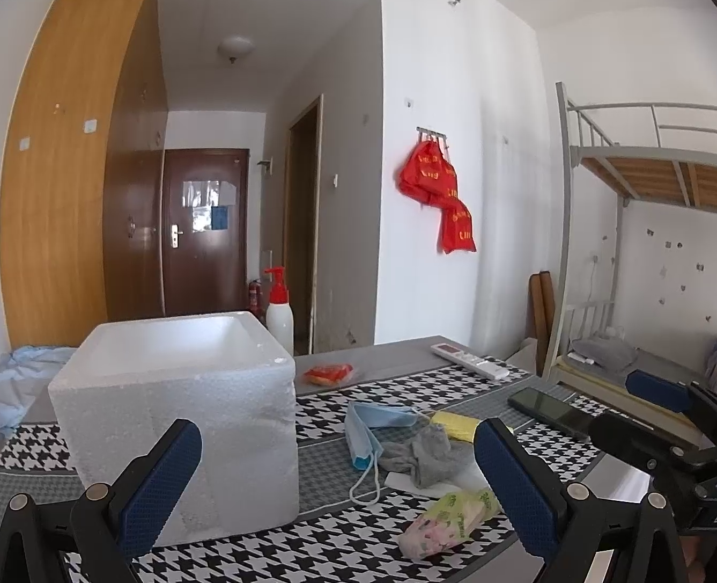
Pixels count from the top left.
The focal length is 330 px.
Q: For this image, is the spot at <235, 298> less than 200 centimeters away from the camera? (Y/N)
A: N
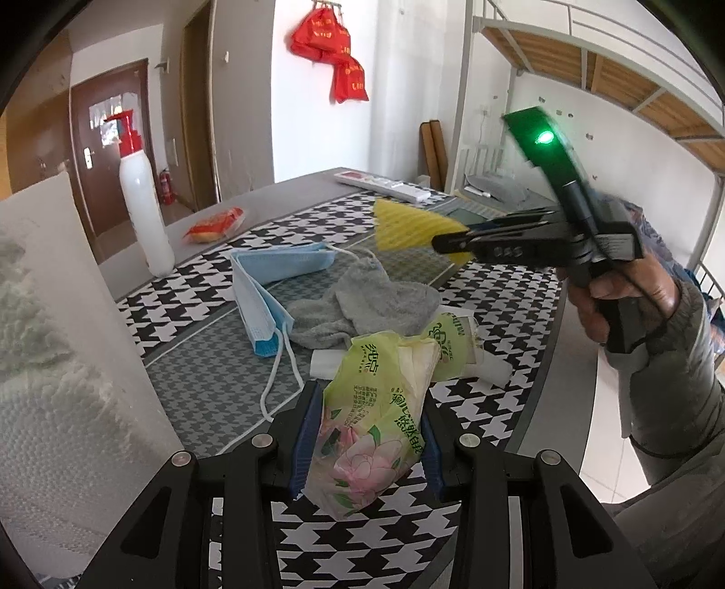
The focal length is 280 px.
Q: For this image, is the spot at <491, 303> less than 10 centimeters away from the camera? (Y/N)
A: N
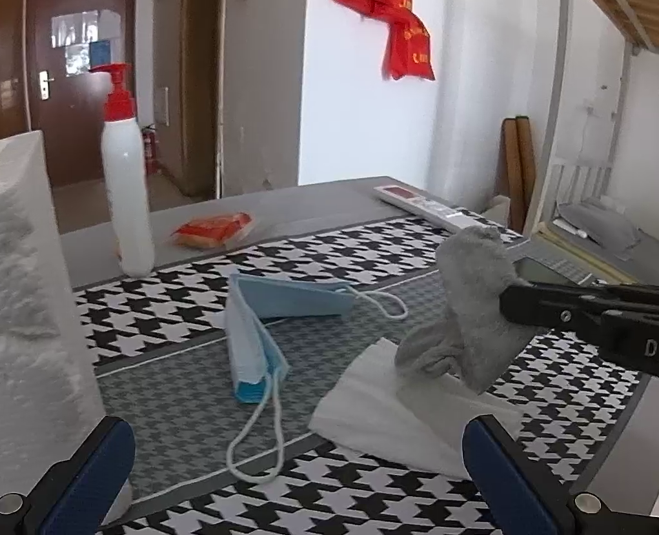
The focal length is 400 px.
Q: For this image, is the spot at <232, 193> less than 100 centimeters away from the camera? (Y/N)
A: N
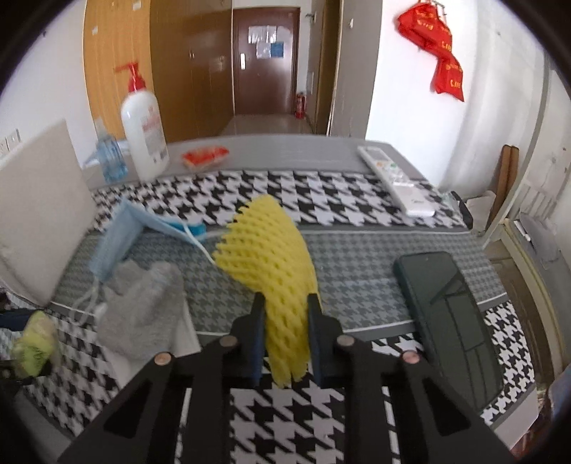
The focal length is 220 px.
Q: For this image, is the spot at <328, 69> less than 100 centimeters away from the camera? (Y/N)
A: N
